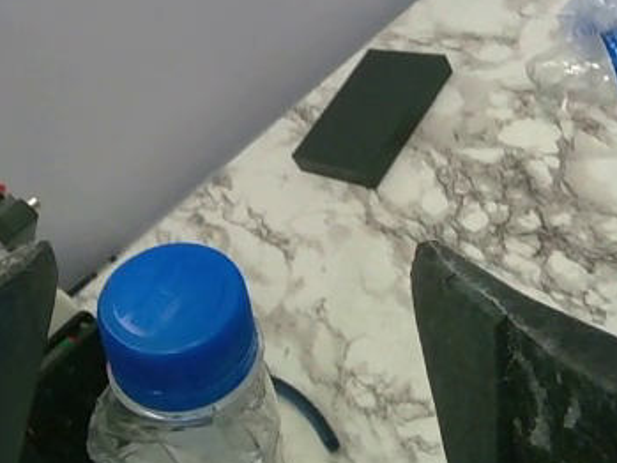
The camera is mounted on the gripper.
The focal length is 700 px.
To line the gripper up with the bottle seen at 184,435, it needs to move 1 centimeter left.
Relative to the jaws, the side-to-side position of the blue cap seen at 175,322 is 1 centimeter left.
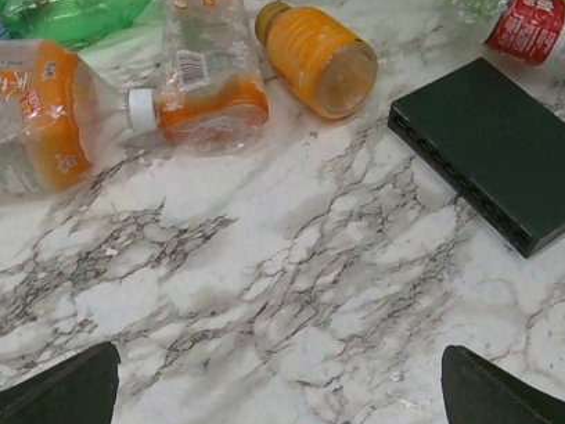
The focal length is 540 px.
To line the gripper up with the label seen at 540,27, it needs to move 19 centimeters right.
